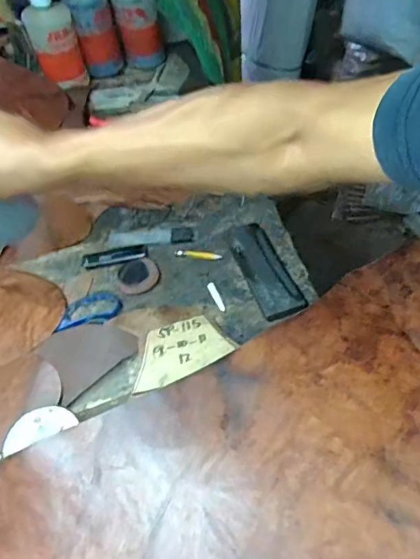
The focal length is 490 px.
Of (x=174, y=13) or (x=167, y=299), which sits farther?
(x=174, y=13)

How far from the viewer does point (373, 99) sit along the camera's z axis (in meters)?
0.285

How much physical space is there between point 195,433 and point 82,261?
0.298 meters

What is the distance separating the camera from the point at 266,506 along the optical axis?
0.445 meters

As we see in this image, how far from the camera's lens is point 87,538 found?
451 mm

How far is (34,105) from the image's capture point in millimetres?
819

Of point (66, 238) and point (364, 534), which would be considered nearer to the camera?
point (364, 534)

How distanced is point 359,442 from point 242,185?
0.272m

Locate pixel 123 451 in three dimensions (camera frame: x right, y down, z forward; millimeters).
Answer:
(-82, 167, 477)

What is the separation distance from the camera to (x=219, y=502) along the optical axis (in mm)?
453

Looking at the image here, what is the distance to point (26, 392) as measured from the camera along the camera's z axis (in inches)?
21.84

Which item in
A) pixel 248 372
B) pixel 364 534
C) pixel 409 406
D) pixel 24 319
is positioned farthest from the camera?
pixel 24 319

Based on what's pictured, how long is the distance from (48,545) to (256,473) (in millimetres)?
198

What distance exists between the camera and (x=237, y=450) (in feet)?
1.558

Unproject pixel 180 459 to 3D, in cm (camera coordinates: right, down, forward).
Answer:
(-2.7, 17.7, 47.4)

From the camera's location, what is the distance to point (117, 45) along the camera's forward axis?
0.924 meters

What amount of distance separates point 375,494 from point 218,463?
152 mm

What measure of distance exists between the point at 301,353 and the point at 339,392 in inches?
2.30

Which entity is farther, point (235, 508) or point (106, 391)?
point (106, 391)

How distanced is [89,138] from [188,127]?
0.089 metres

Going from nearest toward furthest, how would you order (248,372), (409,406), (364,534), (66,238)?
1. (364,534)
2. (409,406)
3. (248,372)
4. (66,238)

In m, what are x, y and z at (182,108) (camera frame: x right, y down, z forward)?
(-0.019, -0.133, 0.397)

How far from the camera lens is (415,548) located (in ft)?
1.316
